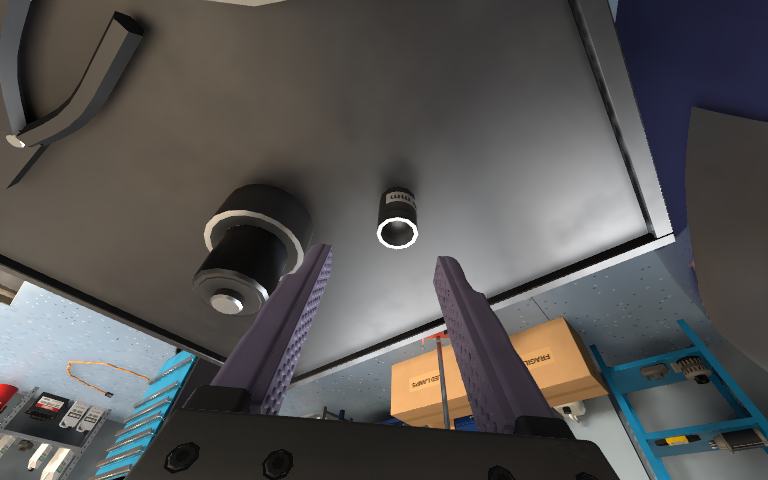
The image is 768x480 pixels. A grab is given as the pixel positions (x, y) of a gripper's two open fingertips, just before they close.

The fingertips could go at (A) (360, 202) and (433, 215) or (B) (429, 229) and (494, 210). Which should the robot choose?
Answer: A

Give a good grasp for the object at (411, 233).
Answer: [[364, 208], [431, 208]]

